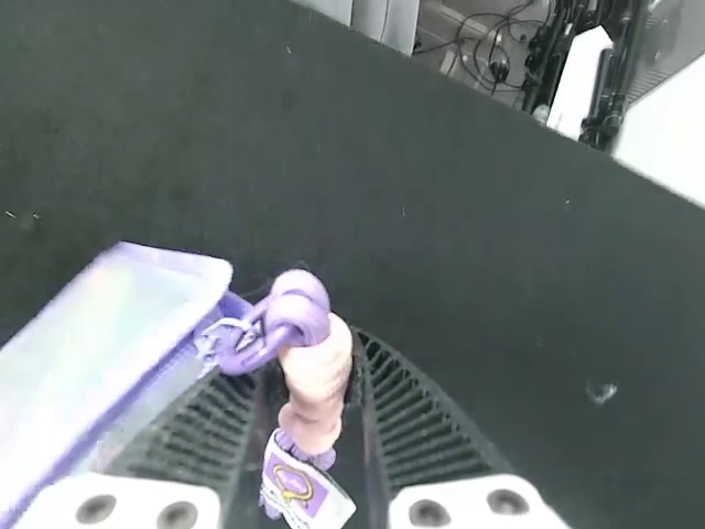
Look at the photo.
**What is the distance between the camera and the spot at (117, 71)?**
Roughly 13.3 inches.

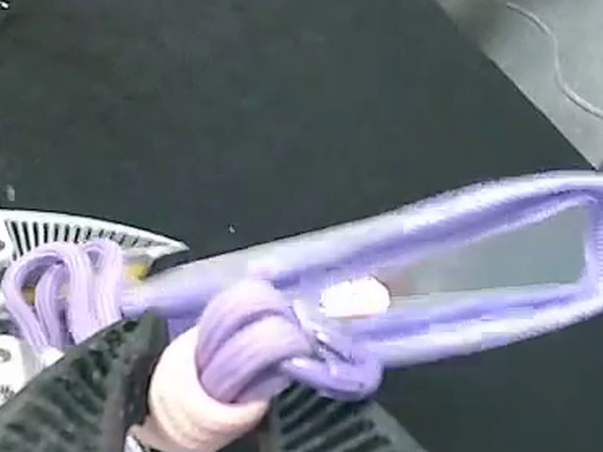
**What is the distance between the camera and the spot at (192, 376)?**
Roughly 4.4 inches.

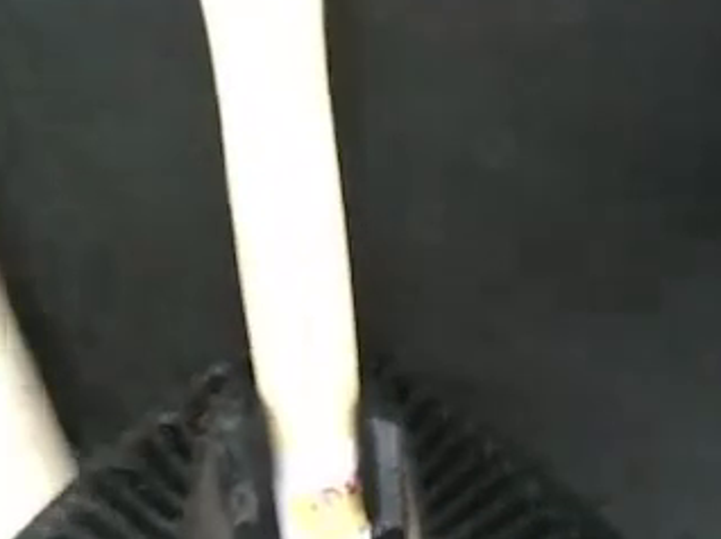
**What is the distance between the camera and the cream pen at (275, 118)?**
Roughly 4.2 inches.

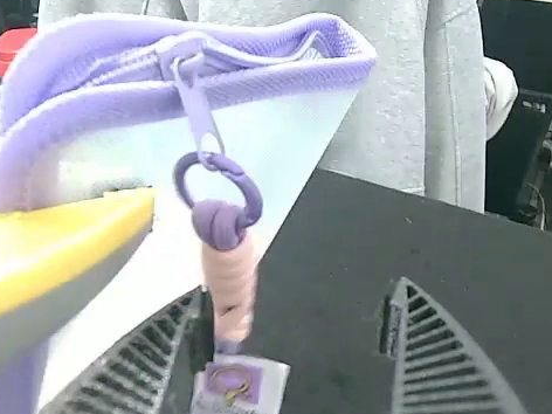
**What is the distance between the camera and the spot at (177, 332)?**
Roughly 4.5 inches.

